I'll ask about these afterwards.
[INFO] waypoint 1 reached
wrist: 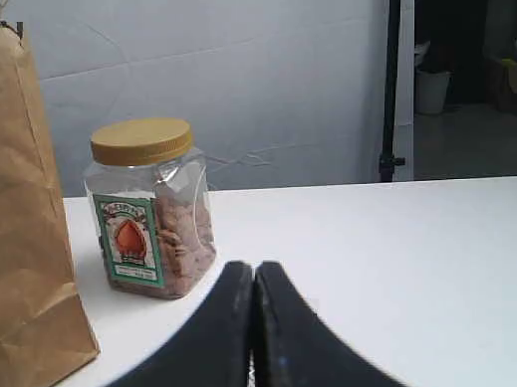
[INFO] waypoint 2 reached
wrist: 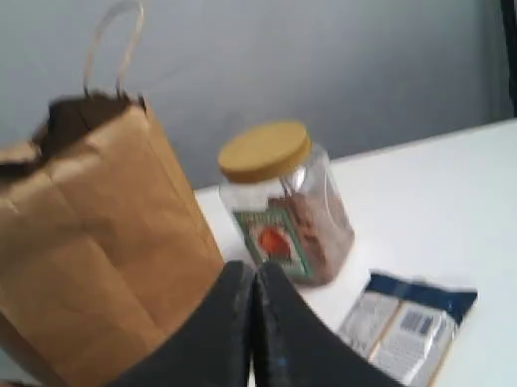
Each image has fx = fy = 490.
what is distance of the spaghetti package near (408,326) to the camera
40.8 centimetres
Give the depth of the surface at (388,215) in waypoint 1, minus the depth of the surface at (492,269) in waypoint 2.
16.7 centimetres
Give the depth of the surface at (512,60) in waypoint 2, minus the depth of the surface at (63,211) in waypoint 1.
54.3 centimetres
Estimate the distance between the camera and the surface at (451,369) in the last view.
39.8 centimetres
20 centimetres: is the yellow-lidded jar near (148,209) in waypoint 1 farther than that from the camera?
yep
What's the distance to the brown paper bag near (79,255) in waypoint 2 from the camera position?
32.9 centimetres
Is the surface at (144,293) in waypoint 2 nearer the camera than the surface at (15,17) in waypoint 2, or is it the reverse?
the surface at (144,293) in waypoint 2
